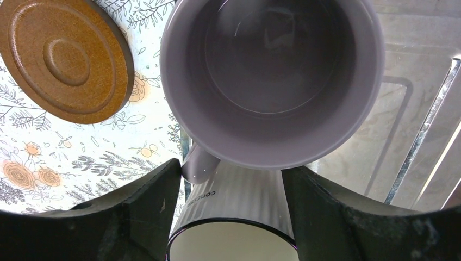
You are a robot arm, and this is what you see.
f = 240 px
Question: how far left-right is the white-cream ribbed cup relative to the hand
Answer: 0.1 centimetres right

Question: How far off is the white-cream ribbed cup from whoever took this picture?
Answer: 11.4 centimetres

